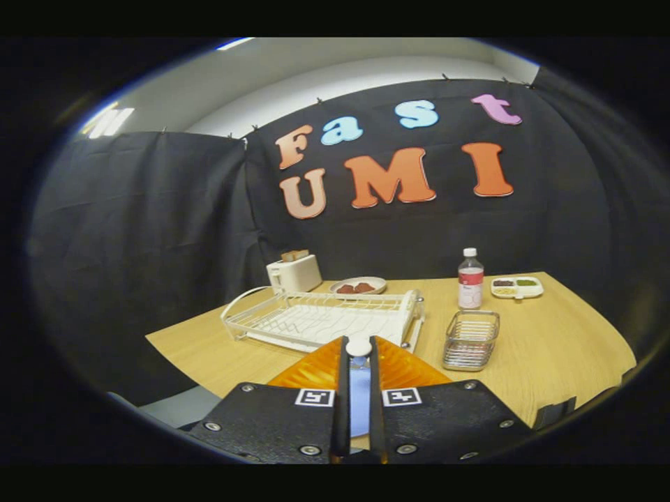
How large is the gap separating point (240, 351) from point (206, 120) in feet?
6.456

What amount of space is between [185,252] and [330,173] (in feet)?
2.581

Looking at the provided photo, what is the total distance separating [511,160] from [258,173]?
1.193 metres

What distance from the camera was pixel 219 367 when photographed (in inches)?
14.96

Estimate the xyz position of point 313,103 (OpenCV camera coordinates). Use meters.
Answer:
(-0.129, -0.879, 0.946)

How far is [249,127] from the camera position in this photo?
1169 millimetres

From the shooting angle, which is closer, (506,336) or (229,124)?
(506,336)

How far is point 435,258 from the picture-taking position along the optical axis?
79.0cm

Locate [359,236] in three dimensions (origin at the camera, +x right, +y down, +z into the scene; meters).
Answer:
(0.098, -0.071, 0.936)

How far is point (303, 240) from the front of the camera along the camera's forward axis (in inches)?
42.51

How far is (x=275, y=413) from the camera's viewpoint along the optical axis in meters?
0.054

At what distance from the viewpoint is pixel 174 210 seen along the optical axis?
859 millimetres

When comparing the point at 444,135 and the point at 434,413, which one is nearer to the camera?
the point at 434,413

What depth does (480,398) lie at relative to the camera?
0.050m

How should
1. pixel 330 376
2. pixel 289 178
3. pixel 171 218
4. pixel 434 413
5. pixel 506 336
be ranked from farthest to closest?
pixel 289 178
pixel 171 218
pixel 506 336
pixel 330 376
pixel 434 413

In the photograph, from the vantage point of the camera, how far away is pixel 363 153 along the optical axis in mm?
859

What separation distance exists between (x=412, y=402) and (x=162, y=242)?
3.650 feet
